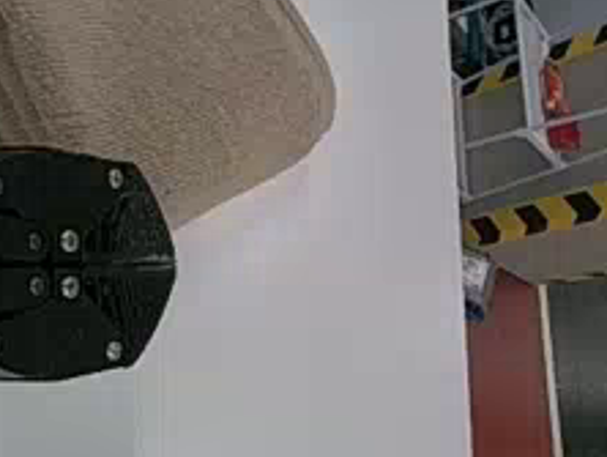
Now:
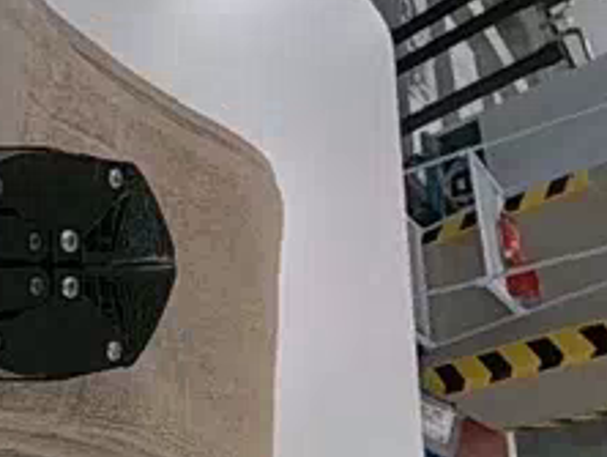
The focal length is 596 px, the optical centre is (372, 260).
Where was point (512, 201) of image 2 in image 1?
[558, 48]
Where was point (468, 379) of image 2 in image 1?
[504, 231]
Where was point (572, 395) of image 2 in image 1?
[606, 249]
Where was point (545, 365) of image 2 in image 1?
[581, 218]
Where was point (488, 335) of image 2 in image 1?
[526, 187]
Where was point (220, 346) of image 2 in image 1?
[286, 152]
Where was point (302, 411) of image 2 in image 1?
[354, 225]
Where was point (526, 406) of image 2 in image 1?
[560, 259]
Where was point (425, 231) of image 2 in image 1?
[464, 83]
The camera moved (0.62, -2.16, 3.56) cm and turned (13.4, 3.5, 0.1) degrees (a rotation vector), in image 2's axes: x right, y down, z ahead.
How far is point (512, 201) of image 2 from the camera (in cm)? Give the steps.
Match in image 1: (558, 48)
Lens distortion: small
With the camera's turn undone = (558, 48) rotated by (-13.4, -3.5, -0.1) degrees = (510, 197)
Shift in y = 197 - 201 = -4 px, too small to triangulate
Estimated depth ≈ 239.2 cm
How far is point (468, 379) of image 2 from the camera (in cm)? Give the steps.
Match in image 1: (504, 231)
Lens distortion: small
With the camera's turn undone = (504, 231) rotated by (-13.4, -3.5, -0.1) degrees = (468, 371)
Shift in y = 371 - 379 = -8 px, too small to triangulate
Estimated depth ≈ 221.1 cm
